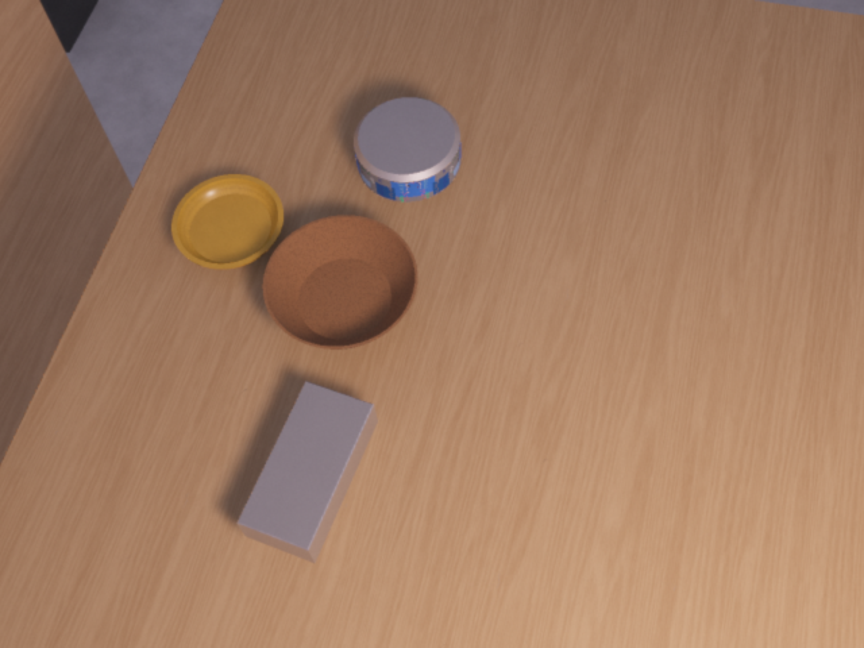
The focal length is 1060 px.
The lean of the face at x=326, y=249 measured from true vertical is 40 deg.
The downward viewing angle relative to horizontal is 61 deg.
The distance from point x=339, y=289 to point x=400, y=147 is 12.3 centimeters.
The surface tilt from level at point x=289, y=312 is 51 deg.
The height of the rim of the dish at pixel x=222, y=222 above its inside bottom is 1.1 centimeters.
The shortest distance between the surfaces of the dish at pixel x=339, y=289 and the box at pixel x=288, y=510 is 2.8 centimeters.
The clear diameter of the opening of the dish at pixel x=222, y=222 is 8.1 centimeters.
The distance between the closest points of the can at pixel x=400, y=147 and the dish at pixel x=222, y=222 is 6.8 centimeters.
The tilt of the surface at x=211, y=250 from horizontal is 1 deg.
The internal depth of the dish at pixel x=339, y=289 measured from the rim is 2.7 centimeters.
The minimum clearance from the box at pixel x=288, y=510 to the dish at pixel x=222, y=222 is 12.2 centimeters.
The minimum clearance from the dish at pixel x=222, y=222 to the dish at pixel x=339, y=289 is 1.9 centimeters.
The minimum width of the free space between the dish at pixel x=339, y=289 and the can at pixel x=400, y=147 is 3.7 centimeters.
